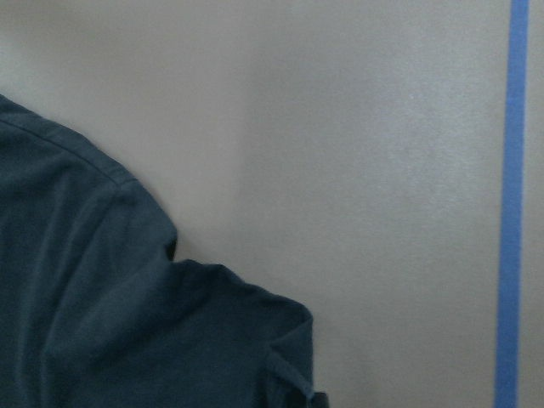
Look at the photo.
Work out how far the spot at (x=350, y=386) is from the camera's viewpoint. I need it in centimetres. Reply in plain English. -> I'd estimate 19.1 cm.
Work out how far the spot at (x=424, y=25) is from the camera's viewpoint. I need it in centimetres. Reply in plain English. -> I'd estimate 24.3 cm.
Work out how far the spot at (x=155, y=349) is from the camera's viewpoint. I need it in centimetres. Reply in plain English. -> I'd estimate 20.8 cm.
Work out how far the spot at (x=228, y=375) is from the camera's viewpoint. I need it in centimetres. Reply in plain English. -> I'd estimate 20.0 cm.
Work out how far the spot at (x=133, y=372) is from the camera's viewpoint. I need it in centimetres. Reply in plain English. -> I'd estimate 20.6 cm.
Work out how far the spot at (x=17, y=82) is from the camera's viewpoint. I need it in centimetres. Reply in plain English. -> I'd estimate 28.3 cm.
How far is the spot at (x=200, y=165) from me, looking through this camera in centimetres? Reply in plain English. -> Close to 24.0 cm.
The spot at (x=133, y=372) from the spot at (x=350, y=386), distance in centimetres? Reply in plain English. -> Estimated: 11.2 cm.
